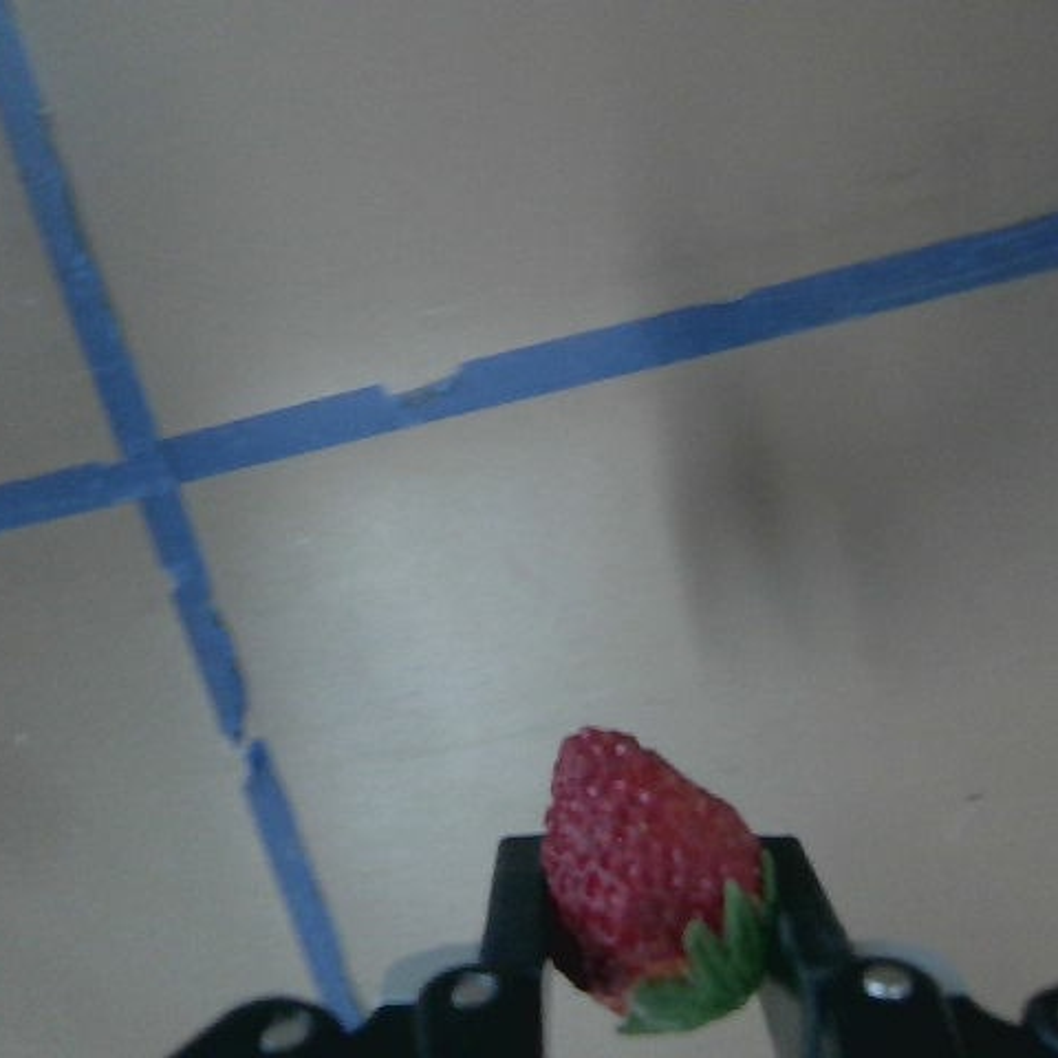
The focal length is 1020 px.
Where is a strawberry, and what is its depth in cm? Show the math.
Location: (660, 876)
Endpoints: (547, 880), (772, 880)
Apparent size = 772 - 547 = 225 px
True size ≈ 3.0 cm
Distance from the camera = focal length * true size / apparent size = 1020 * 3.0 / 225 = 13.6 cm
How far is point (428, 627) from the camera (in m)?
0.218
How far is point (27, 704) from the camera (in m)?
0.230
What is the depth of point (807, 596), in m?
0.209
